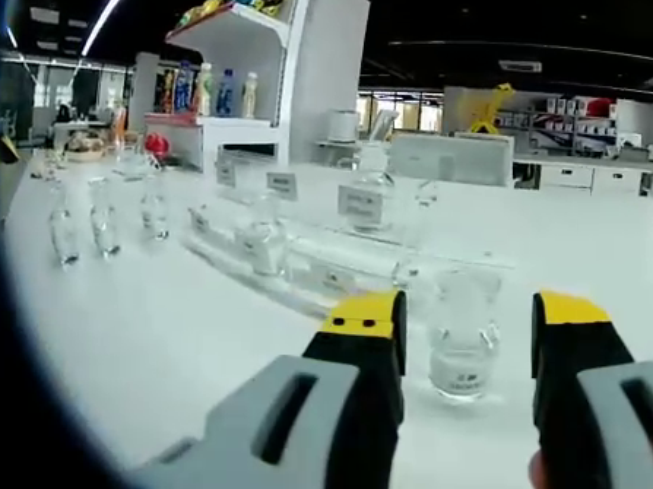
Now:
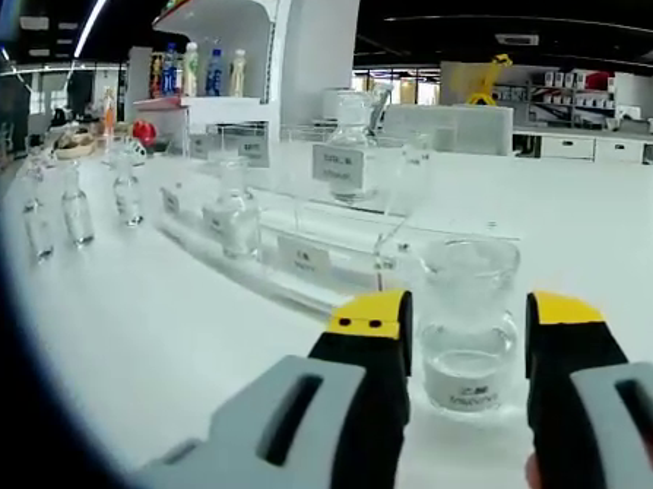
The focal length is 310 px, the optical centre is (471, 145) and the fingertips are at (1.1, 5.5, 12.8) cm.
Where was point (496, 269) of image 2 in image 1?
[495, 292]
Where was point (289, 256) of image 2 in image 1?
[318, 277]
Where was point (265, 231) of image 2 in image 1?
[292, 254]
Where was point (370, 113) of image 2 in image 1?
[387, 159]
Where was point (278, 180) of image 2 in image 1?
[304, 211]
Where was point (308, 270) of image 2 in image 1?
[334, 289]
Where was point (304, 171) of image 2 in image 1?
[330, 207]
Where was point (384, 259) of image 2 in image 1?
[400, 282]
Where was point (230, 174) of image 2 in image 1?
[262, 205]
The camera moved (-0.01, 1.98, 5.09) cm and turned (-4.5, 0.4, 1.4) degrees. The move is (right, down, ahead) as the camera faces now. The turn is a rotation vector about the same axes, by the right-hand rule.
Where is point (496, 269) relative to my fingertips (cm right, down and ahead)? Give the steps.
Match in image 1: (495, 292)
Lens distortion: small
Corrected for the turn = (495, 292) rotated by (4.5, -0.4, -1.4) degrees = (495, 263)
Shift in y = 263 - 269 = -6 px, too small to triangulate
Depth ≈ 10.4 cm
Right of the camera ≈ 0.9 cm
Down from the camera ≈ 4.4 cm
From the fingertips = (right, down, depth) - fingertips = (0.9, 4.4, 10.4) - (1.1, 5.5, 12.8) = (-0.2, -1.1, -2.4) cm
Would the fingertips close on that exact spot? maybe
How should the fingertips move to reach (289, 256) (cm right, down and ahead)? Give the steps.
Match in image 1: (318, 277)
Lens distortion: too large to triangulate
Depth ≈ 18.9 cm
Right of the camera ≈ -13.4 cm
Down from the camera ≈ 8.2 cm
From the fingertips = (right, down, depth) - fingertips = (-13.4, 8.2, 18.9) - (1.1, 5.5, 12.8) = (-14.5, 2.7, 6.1) cm
Would the fingertips close on that exact spot? no
